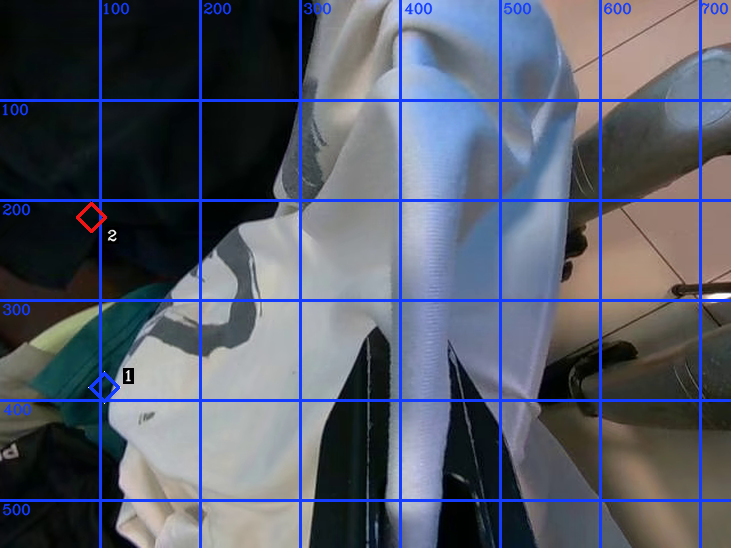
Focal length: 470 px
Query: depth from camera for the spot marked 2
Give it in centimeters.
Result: 34.4 centimeters.
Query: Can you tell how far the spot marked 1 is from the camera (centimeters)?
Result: 34.7 centimeters.
